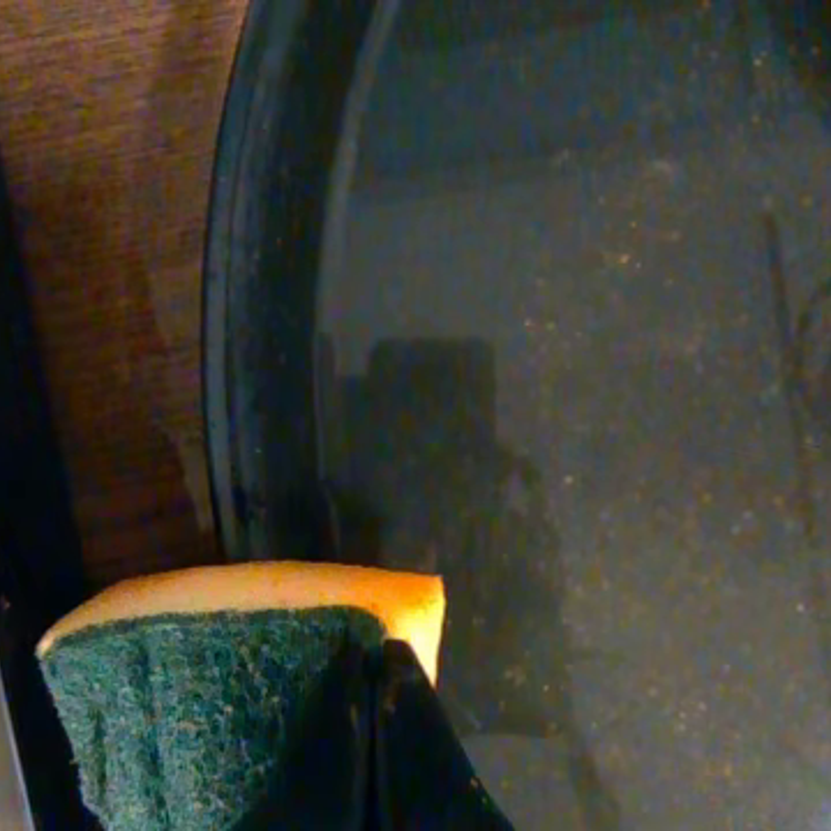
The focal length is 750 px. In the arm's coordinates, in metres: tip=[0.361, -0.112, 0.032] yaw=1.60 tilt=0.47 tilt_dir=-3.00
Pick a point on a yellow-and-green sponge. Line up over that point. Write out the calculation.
Yellow-and-green sponge: at (218, 679)
Spot straight below the gripper: (386, 609)
Gap right in the image ≈ -0.021 m
Gap up in the image ≈ -0.001 m
Image right, in the arm's axes = (cos(yaw), sin(yaw)) = (cos(1.60), sin(1.60)) = (-0.029, 1.000)
Image up, in the arm's axes = (-sin(yaw), cos(yaw)) = (-1.000, -0.029)
Move = gap right × image right + gap up × image up = -0.021 × (-0.029, 1.000) + (-0.001) × (-1.000, -0.029) = (0.002, -0.021) m
Target = tip + move = (0.361, -0.112) + (0.002, -0.021) = (0.363, -0.133) m
Length of the move = √(0.002² + (-0.021)²) = 0.021 m
Lined up before the move (within 0.02 m)? 0.021 ≥ 0.02, so no
